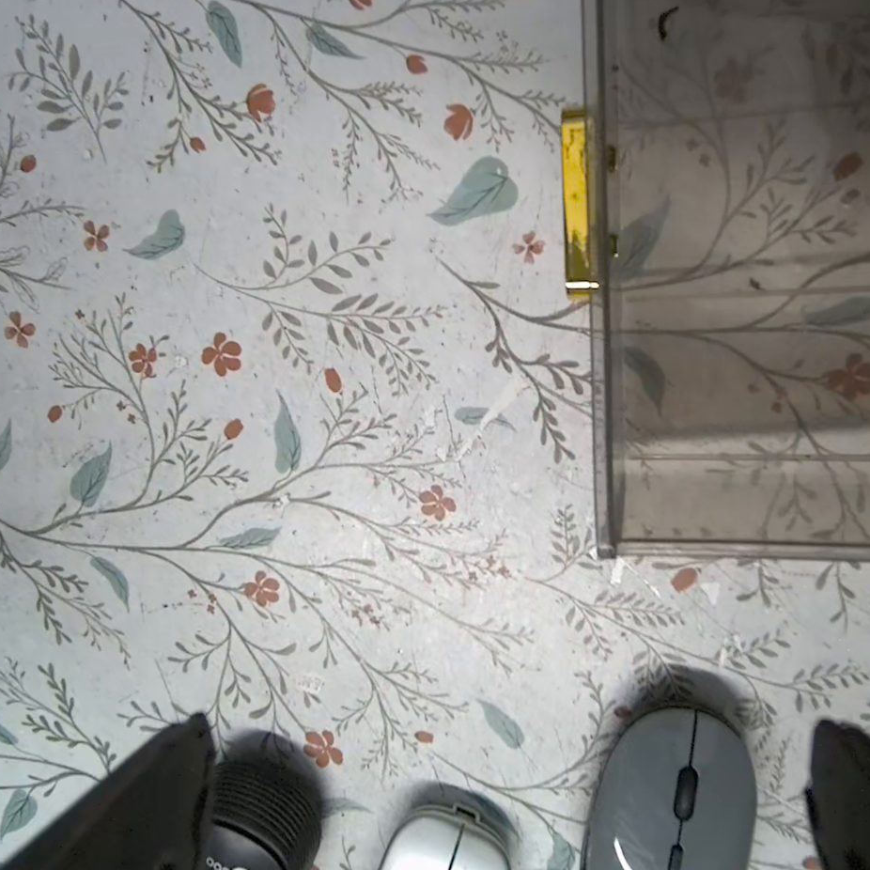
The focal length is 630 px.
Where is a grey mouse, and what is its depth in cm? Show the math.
Location: (666, 855)
Edges: (588, 824), (747, 857)
Span in the image = sqrt((747 - 588)**2 + (857 - 824)**2) = 162 px
True span ~ 6.0 cm
Distance = focal length * true span / span in the image = 630 * 6.0 / 162 = 23.3 cm
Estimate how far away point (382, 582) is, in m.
0.266
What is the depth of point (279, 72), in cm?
23.6
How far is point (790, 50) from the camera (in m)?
0.212
